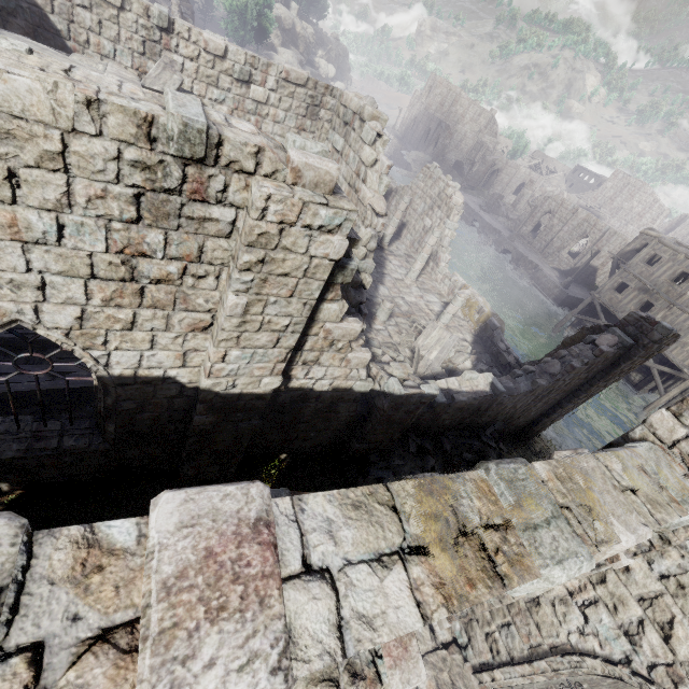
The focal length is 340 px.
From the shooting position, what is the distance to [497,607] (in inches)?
264

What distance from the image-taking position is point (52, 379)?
26.2 ft

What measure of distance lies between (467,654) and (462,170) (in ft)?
239

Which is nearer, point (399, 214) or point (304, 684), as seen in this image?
point (304, 684)

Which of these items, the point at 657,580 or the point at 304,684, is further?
the point at 657,580

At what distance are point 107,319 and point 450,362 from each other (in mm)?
12931

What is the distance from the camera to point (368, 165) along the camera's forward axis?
407 inches

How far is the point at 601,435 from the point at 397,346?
56.2 ft

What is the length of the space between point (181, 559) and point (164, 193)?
3.59 meters

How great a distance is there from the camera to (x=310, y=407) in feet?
26.3

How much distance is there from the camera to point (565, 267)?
141 feet

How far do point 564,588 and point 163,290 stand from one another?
25.5 ft

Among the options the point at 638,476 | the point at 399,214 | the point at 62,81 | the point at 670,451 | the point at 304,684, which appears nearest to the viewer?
the point at 304,684

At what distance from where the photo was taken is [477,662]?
700cm

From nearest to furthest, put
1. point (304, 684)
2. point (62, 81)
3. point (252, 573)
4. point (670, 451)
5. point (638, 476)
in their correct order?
point (252, 573)
point (304, 684)
point (62, 81)
point (638, 476)
point (670, 451)

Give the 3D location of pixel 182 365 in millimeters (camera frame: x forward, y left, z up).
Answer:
(5676, 2669, -346)

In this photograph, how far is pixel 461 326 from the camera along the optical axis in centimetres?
1841

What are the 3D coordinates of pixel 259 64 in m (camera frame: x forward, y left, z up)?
(10.82, 2.65, 8.81)

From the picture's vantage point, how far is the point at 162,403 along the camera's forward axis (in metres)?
6.19

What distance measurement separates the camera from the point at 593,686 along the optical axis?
5449 millimetres

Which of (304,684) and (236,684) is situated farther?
(304,684)

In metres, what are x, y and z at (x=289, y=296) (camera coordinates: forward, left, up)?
(4.97, 0.80, 0.69)

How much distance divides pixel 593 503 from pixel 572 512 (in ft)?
0.72
